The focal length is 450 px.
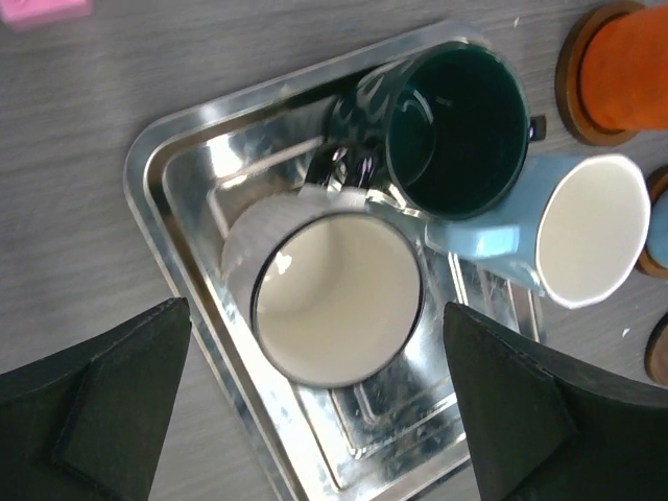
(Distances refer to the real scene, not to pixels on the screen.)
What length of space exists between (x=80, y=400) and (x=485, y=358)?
89 mm

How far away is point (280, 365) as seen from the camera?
21.0 centimetres

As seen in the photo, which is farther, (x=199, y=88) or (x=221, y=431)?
(x=221, y=431)

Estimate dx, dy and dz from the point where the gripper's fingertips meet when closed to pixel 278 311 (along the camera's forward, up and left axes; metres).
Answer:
(0.155, -0.022, 0.031)

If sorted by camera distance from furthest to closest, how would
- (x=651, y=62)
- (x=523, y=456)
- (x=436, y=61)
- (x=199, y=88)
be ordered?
1. (x=651, y=62)
2. (x=199, y=88)
3. (x=436, y=61)
4. (x=523, y=456)

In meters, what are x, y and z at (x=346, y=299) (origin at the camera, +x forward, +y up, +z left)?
(0.283, -0.030, -0.007)

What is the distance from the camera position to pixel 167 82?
0.815 feet

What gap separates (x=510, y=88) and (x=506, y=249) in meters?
0.09

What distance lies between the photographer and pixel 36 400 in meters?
0.07

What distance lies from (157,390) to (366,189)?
0.14m

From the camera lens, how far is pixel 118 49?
9.29 inches

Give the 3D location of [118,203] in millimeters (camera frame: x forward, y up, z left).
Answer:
(252, 27, 123)

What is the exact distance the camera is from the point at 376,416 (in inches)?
14.09

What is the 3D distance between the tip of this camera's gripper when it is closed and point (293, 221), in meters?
0.06

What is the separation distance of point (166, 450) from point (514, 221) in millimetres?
261

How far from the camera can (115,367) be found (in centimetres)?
9.4

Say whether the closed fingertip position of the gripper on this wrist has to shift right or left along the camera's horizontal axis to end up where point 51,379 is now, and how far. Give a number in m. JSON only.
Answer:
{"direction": "left", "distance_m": 0.044}

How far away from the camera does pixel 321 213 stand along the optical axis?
19.9 centimetres

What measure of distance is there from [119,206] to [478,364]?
21.7cm

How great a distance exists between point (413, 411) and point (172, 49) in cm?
31.5

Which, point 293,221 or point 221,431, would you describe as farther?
point 221,431

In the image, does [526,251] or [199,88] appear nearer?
[526,251]

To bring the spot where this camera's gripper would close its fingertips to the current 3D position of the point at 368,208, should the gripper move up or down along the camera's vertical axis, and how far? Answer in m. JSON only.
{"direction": "up", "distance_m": 0.039}

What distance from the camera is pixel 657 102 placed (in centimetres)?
30.1

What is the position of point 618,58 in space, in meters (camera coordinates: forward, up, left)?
(0.316, 0.133, -0.197)

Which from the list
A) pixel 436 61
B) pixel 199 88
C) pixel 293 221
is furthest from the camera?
pixel 199 88

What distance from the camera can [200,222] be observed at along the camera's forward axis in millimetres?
272
